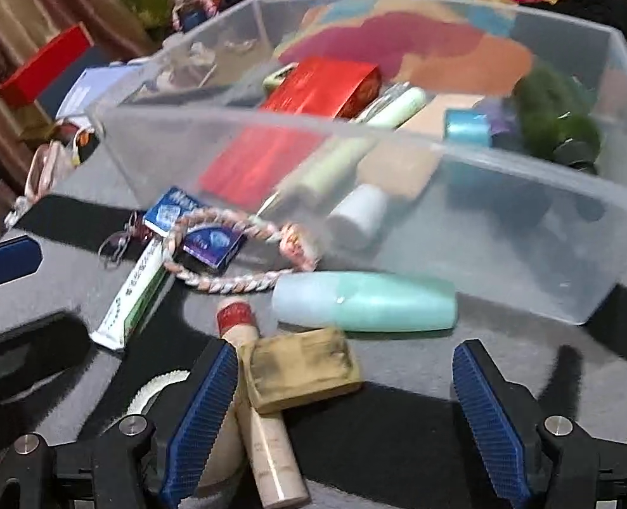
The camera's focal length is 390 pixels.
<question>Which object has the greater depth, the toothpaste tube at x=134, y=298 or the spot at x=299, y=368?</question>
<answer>The toothpaste tube.</answer>
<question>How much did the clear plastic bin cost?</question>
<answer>The photo can't tell me what the bin cost.</answer>
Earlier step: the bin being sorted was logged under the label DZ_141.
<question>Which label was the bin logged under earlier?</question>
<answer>The bin was logged under the label DZ_141.</answer>
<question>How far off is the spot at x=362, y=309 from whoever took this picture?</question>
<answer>5.7 inches.</answer>
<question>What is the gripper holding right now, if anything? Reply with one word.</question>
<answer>Nothing</answer>
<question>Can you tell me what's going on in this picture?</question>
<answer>A gripper with blue pads is open over a grey and black patterned surface scattered with small items, with a clear plastic bin of assorted things behind them.</answer>
